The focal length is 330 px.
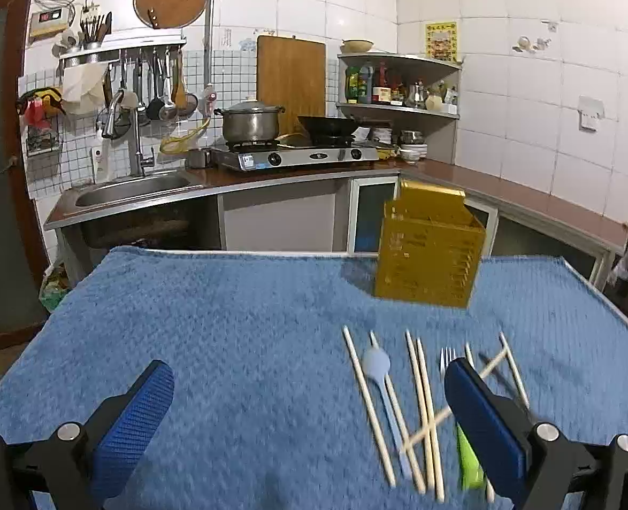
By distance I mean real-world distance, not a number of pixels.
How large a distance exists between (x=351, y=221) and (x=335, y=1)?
1.43m

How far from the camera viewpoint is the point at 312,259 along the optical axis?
0.61m

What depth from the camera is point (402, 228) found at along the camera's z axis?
0.45m

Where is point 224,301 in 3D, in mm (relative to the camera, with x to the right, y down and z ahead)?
(-131, 67, 472)

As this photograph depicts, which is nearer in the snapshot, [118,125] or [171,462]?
[171,462]

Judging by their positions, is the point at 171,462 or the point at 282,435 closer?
the point at 171,462

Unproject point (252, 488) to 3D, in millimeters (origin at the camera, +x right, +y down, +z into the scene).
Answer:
(-50, 192, 220)

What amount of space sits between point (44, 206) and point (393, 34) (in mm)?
2399

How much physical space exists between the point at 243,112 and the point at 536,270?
1.17m

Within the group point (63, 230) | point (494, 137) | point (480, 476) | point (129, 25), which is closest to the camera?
point (480, 476)

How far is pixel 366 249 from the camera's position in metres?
1.66

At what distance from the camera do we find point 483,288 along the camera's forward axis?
21.15 inches

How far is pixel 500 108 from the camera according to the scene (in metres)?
1.54

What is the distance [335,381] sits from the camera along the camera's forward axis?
34.1 cm

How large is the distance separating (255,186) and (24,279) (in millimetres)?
1278

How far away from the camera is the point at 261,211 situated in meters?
1.30

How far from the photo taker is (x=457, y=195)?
485 mm
